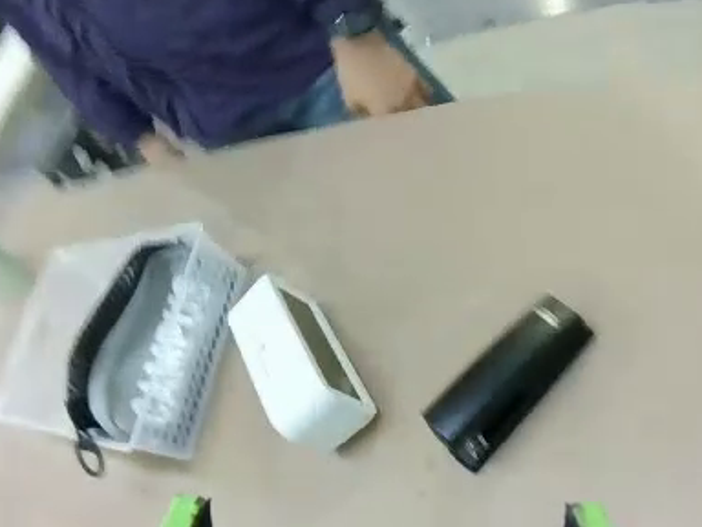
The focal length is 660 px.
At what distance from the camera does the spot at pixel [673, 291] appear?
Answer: 38.5 cm
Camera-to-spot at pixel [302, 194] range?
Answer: 63.7 cm
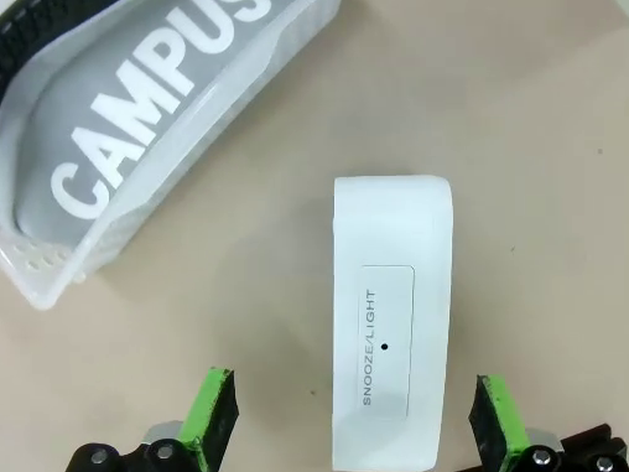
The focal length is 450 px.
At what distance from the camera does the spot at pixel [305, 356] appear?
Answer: 24.9 cm
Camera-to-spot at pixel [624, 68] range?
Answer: 23.2 cm
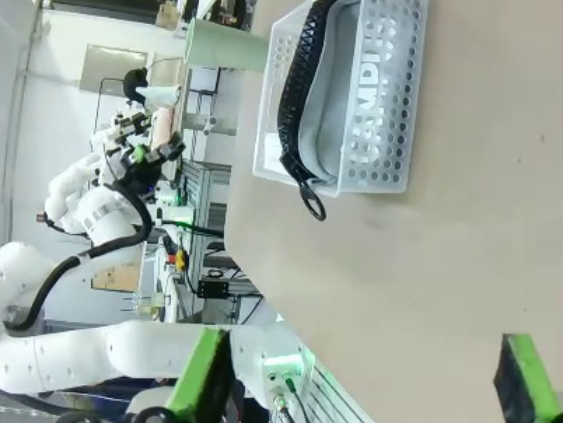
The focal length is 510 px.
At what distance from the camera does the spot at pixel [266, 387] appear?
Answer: 101.4 cm
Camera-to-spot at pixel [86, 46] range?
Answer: 511.5 cm
